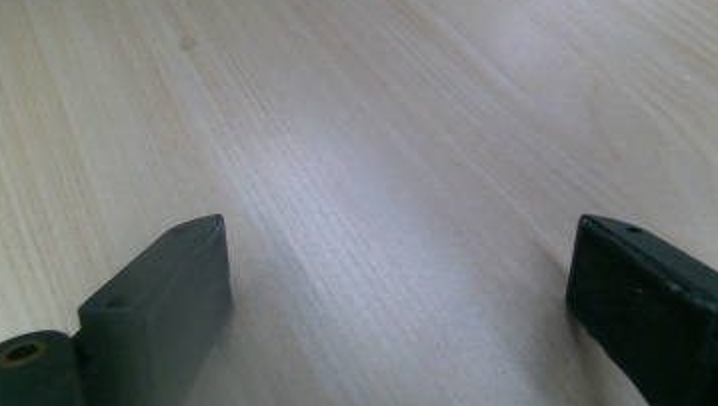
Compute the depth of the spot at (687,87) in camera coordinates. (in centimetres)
It's roughly 13.7 cm from the lens.
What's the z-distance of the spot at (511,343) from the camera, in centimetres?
Its depth is about 9.9 cm.
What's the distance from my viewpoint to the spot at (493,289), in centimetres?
The spot at (493,289) sits about 10.5 cm away.
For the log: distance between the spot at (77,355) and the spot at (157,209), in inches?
Somewhere around 2.4 in.
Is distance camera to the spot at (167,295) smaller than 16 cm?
Yes
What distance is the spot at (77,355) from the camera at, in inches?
Close to 2.4 in.
